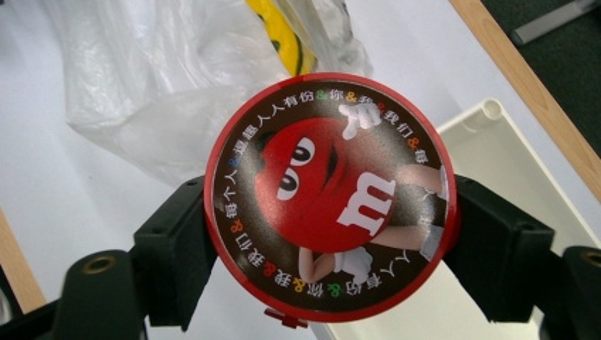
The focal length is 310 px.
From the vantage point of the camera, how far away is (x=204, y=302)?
0.859ft

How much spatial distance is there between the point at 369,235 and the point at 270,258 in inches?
1.00

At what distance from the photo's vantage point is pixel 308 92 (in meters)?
0.081

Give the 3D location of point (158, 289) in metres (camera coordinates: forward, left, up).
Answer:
(0.066, 0.031, -0.026)

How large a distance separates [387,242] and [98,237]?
0.889 ft

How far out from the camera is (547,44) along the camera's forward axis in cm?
125.8

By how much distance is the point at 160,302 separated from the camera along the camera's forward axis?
6.7cm

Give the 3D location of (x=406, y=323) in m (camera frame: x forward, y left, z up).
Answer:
(0.281, -0.097, -0.141)

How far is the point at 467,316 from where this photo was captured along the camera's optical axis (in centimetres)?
29.0

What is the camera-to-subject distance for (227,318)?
0.261 metres

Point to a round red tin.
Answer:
(329,203)

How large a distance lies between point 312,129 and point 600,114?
5.427 feet

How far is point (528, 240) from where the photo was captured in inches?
2.54

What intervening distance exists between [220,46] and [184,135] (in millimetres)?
100

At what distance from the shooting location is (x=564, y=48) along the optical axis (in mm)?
1261

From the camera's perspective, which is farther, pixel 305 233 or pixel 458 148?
pixel 458 148

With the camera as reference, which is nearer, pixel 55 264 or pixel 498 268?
pixel 498 268
